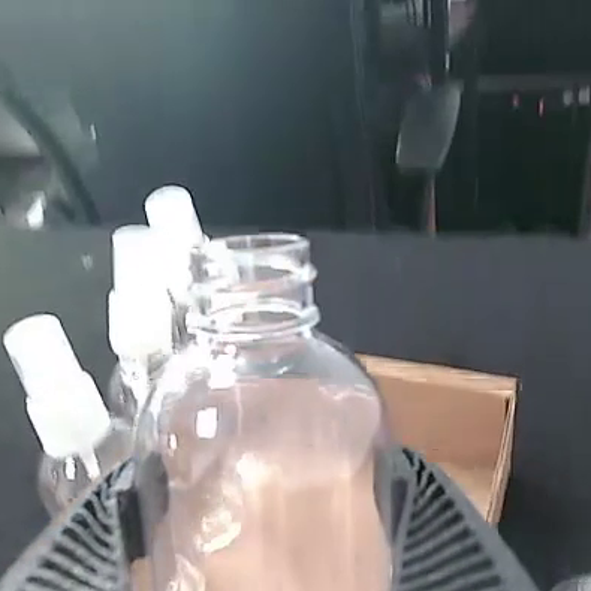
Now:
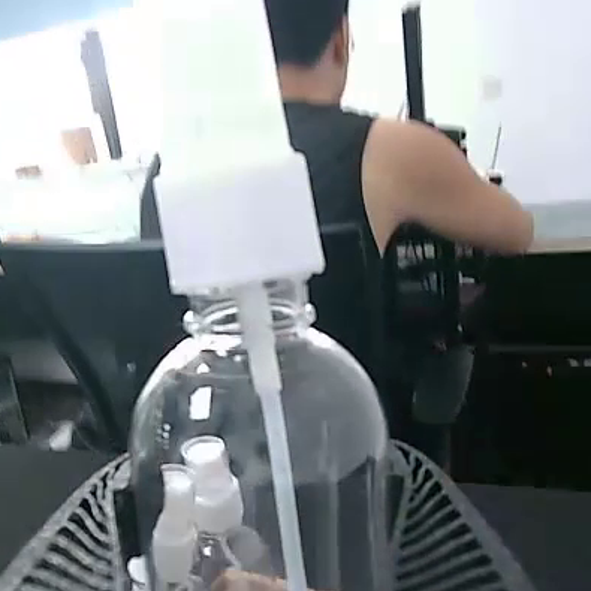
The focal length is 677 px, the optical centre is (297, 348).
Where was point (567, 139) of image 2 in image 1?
out of view
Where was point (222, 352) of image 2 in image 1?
moved
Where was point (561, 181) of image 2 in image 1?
out of view
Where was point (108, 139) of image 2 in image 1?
out of view
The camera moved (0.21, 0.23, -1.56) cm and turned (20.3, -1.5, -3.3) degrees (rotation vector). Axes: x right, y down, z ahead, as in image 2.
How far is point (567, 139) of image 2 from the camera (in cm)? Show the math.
Match in image 1: out of view, so can't triangulate
Estimated depth ~ 164.0 cm
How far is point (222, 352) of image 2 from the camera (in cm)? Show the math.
Match in image 1: it moved, so can't triangulate
Estimated depth ~ 11.3 cm
